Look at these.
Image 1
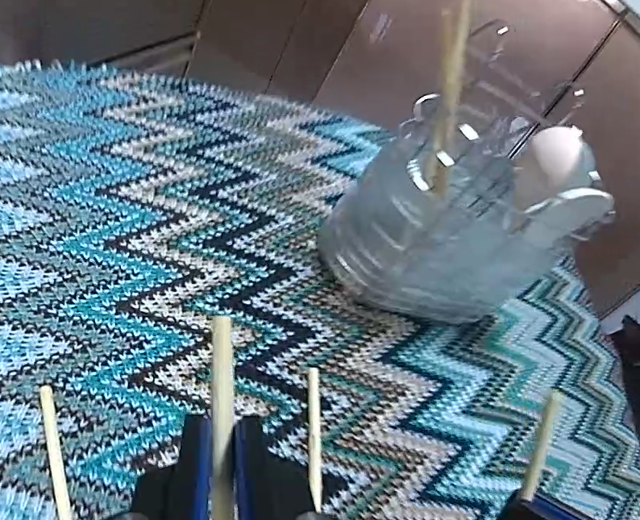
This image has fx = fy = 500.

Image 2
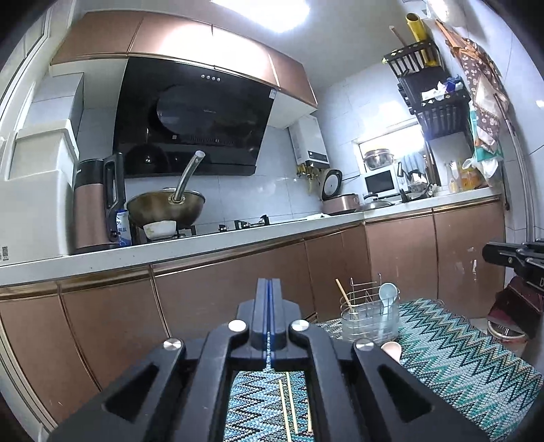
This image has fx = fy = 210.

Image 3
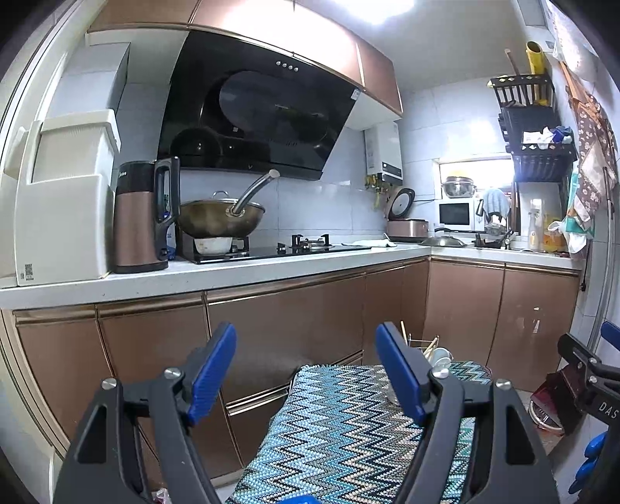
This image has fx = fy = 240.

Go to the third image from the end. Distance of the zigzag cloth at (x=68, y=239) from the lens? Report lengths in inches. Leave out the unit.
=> 9
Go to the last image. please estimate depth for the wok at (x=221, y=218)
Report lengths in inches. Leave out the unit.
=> 27
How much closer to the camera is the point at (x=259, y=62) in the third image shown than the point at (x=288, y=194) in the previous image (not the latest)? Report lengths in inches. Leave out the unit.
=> 37
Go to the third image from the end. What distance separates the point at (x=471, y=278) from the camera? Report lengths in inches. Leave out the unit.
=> 12
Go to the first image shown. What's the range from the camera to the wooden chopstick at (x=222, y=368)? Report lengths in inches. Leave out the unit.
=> 5
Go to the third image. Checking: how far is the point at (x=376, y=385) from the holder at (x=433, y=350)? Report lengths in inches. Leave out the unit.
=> 8
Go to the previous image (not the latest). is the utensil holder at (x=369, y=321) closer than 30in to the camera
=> yes
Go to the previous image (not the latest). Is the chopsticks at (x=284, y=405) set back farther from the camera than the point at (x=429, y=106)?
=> no
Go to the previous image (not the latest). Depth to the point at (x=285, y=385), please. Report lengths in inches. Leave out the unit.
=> 14
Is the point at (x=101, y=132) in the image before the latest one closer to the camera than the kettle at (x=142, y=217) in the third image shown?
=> no
